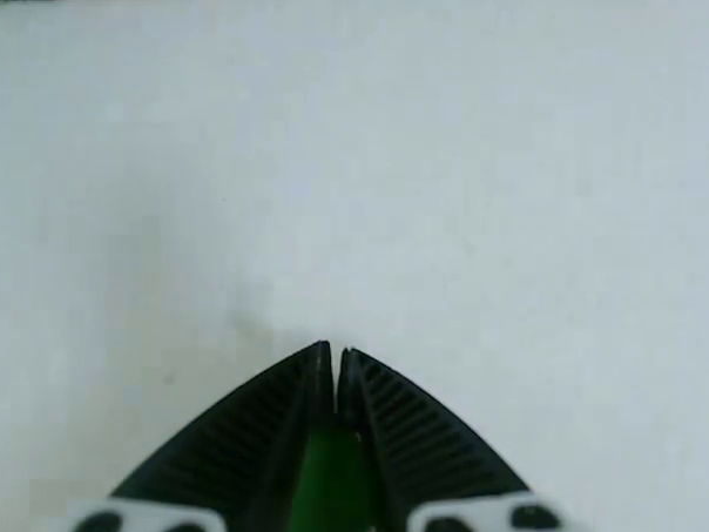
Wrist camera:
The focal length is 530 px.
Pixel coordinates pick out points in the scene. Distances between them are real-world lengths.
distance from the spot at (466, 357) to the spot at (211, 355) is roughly 6.8 centimetres
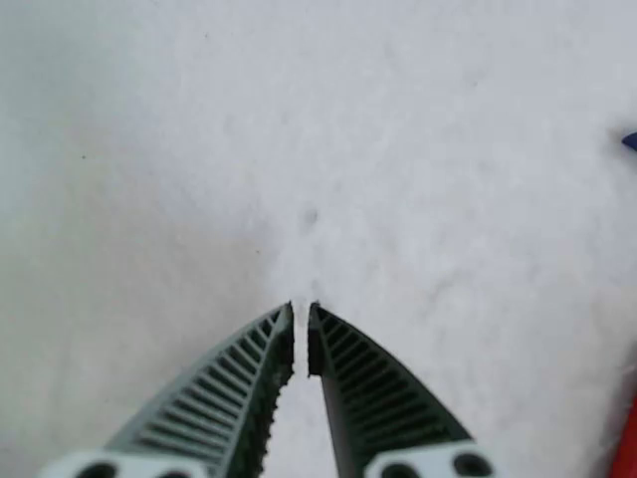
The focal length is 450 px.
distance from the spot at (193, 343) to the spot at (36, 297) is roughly 5.8 centimetres
